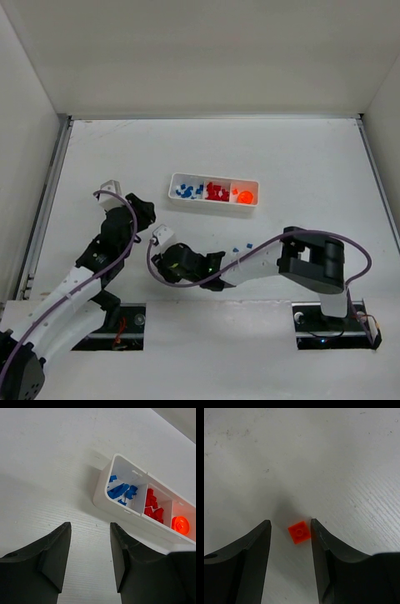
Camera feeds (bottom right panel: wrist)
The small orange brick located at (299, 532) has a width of 1.7 centimeters.
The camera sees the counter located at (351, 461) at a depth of 15.0 centimeters.
